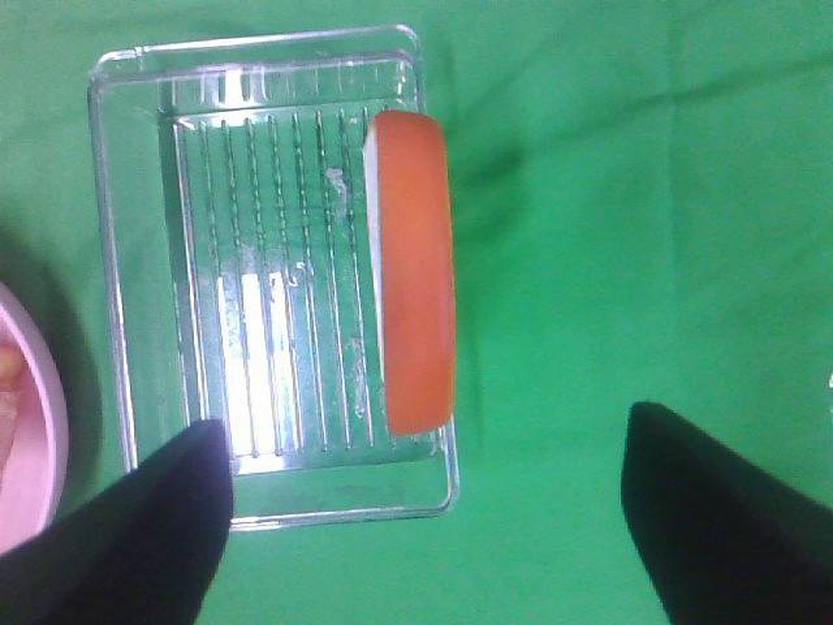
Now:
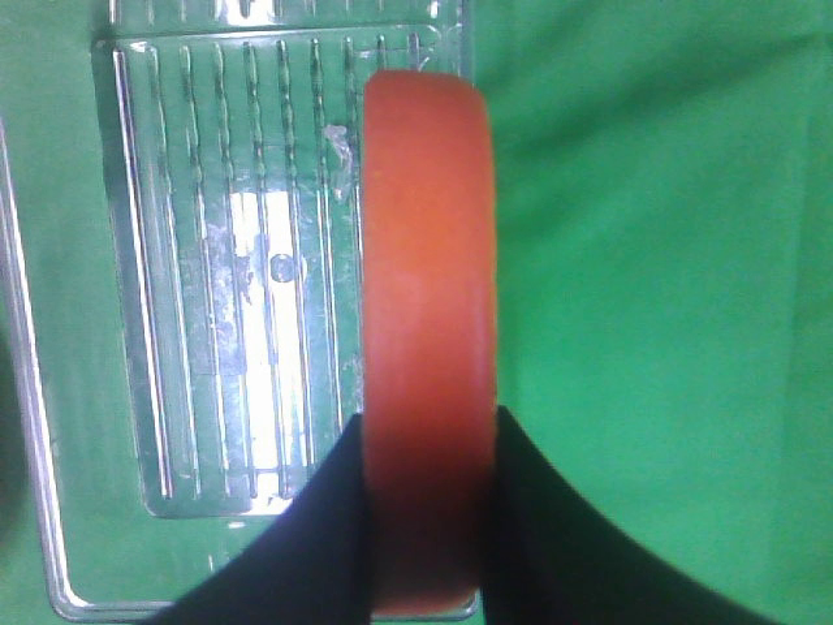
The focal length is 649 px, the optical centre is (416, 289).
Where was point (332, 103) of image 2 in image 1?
[331, 154]
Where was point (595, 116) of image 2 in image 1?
[519, 155]
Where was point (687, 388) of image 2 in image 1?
[604, 351]
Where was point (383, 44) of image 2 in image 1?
[366, 113]
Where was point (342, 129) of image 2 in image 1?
[339, 171]
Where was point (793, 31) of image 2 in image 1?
[652, 91]
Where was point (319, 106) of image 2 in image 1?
[322, 156]
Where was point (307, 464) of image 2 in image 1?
[319, 427]
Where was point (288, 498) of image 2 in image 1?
[305, 455]
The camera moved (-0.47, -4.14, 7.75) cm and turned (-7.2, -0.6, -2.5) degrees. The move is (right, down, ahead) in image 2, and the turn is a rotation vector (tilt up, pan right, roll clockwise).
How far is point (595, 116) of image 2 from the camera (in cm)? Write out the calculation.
In image 1: (519, 155)
Lens distortion: small
With the camera's turn undone = (519, 155) rotated by (7.2, 0.6, 2.5) degrees = (537, 72)
Parallax in x = 537 - 595 = -58 px
Pixels from centre = 537 - 416 = 121 px
Depth = (focal length · move right - pixels from centre · move ahead) / parallax = (649 · (-0.47) - 121 · 7.75) / (-58) = (-305.03 - 937.75) / (-58) = -1242.78 / (-58) = 21.4 cm
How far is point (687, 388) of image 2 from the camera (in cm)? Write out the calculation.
In image 1: (604, 351)
Lens distortion: small
With the camera's turn undone = (604, 351) rotated by (7.2, 0.6, 2.5) degrees = (609, 278)
Parallax in y = 278 - 388 = -110 px
Pixels from centre = 278 - 289 = -11 px
Depth = (focal length · move down - pixels from centre · move ahead) / parallax = (649 · (-4.14) - (-11) · 7.75) / (-110) = (-2686.86 - (-85.25)) / (-110) = -2601.61 / (-110) = 23.7 cm
